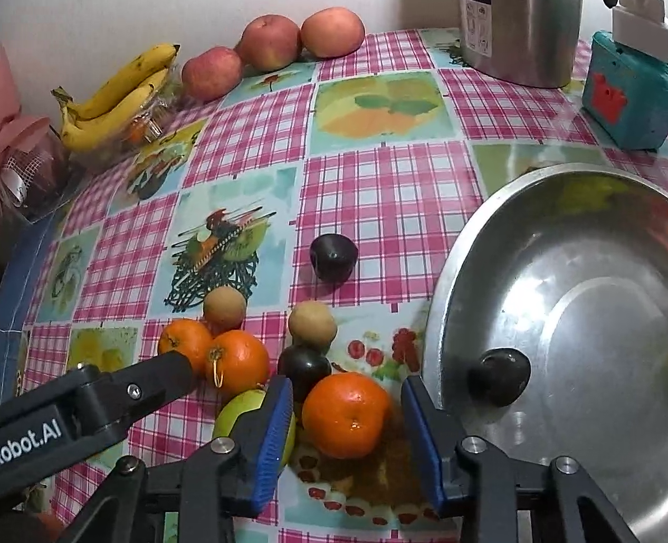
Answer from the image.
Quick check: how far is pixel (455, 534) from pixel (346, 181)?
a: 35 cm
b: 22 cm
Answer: b
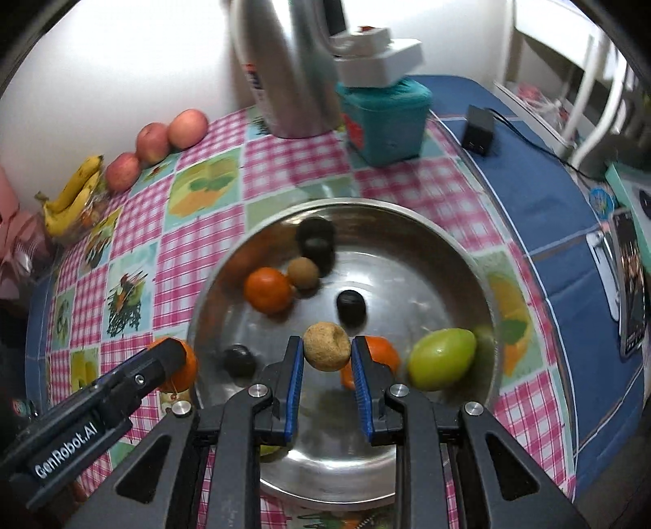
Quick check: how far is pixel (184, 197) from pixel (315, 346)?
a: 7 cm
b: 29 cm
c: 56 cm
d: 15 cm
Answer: b
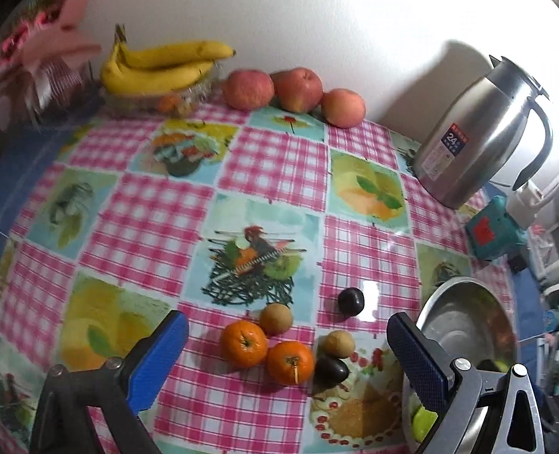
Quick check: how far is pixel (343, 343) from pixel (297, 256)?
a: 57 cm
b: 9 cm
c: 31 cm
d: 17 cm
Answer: b
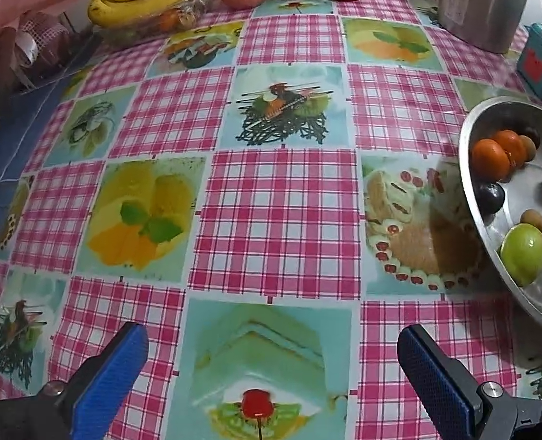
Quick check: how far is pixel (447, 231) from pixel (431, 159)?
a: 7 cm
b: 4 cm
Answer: a
